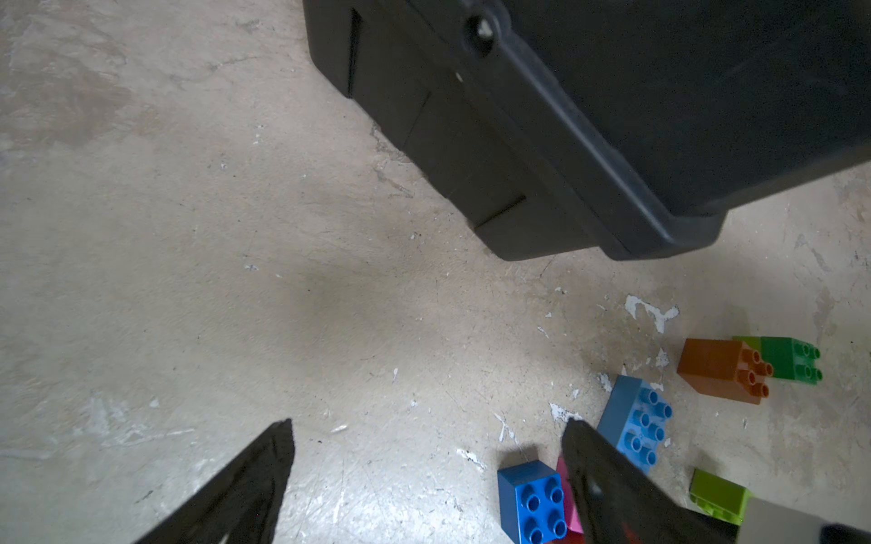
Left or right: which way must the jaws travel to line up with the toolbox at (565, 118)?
Right
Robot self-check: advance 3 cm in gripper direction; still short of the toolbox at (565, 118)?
Yes
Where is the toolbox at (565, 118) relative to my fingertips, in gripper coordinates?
Right 4.1 cm, then up 8.4 cm, then forward 4.1 cm
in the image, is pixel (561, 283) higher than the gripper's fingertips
Yes
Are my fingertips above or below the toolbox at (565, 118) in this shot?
Below
